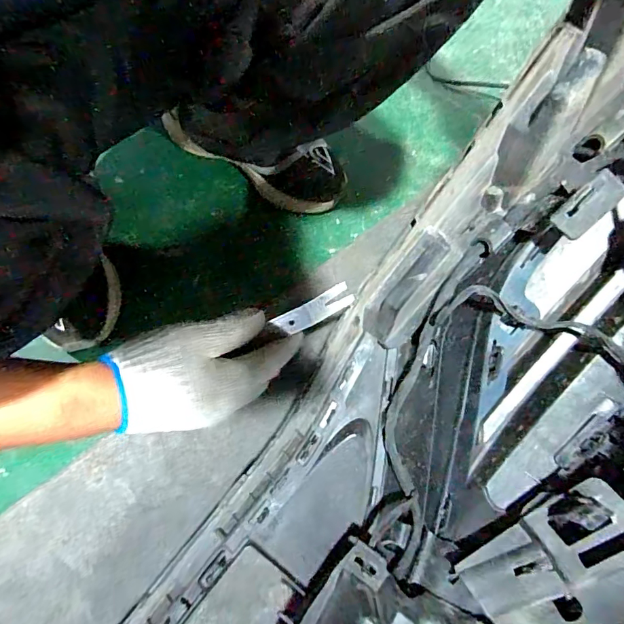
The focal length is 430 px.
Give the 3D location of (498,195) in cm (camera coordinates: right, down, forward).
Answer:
(16.5, -10.3, 37.8)

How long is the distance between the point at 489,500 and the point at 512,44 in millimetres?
733

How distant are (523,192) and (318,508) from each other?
1.130 ft

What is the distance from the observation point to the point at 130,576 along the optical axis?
1.473 ft

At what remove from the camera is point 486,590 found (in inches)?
13.60

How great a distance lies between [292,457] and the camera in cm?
42.9

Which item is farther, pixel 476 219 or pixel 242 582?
pixel 242 582

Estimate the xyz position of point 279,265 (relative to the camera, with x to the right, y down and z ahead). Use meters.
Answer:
(-0.044, -0.065, 0.591)

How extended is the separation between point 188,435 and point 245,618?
19.1 centimetres

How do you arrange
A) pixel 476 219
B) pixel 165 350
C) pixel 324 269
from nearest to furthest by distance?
pixel 165 350
pixel 476 219
pixel 324 269

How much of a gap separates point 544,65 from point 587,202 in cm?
10.2

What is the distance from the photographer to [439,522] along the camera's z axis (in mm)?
391

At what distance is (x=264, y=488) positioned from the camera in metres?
0.43

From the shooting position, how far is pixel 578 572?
0.32m

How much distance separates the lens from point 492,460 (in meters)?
0.39

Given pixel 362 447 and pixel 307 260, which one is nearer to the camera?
pixel 362 447

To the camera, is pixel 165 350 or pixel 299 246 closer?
pixel 165 350

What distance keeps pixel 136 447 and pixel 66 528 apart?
0.10 m

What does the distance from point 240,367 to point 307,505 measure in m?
0.17

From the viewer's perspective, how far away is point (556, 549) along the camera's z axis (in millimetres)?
329

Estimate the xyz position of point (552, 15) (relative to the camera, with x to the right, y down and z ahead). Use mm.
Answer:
(416, -512, 725)

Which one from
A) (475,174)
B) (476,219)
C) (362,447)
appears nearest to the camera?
(475,174)

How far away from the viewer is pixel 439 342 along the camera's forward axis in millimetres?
422
